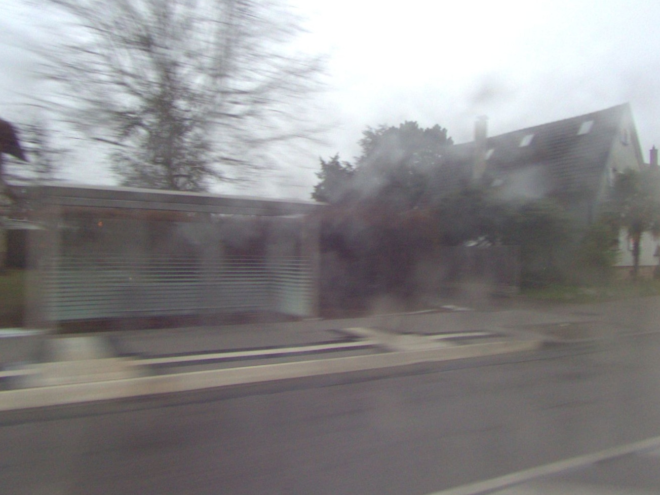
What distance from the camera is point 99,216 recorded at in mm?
9928

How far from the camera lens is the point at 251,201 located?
883cm

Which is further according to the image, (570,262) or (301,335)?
(570,262)

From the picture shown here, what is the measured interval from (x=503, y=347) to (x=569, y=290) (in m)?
11.3

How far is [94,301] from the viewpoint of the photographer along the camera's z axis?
8.99 meters

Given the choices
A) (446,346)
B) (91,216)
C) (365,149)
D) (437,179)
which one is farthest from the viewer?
(365,149)

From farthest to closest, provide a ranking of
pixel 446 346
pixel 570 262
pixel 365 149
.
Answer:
pixel 365 149
pixel 570 262
pixel 446 346

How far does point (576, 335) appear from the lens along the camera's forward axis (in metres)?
10.1

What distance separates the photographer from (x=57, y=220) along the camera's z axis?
28.3ft

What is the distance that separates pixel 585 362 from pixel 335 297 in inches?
281

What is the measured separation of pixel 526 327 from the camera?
426 inches

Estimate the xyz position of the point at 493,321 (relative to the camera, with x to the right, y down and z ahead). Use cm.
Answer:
(369, 161, 1147)

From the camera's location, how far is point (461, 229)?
838 inches

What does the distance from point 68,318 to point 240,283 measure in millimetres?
3381

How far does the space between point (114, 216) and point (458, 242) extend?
15087mm

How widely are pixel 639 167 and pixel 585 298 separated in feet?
53.7

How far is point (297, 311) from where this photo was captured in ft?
32.3

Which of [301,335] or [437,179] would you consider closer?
[301,335]

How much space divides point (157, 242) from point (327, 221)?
431 cm

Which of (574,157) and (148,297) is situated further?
(574,157)

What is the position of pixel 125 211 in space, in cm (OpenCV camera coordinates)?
(-439, -74, 1054)

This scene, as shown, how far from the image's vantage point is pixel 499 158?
1268 inches

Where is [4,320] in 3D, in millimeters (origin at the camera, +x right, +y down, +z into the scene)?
(-6377, 1378, 9522)
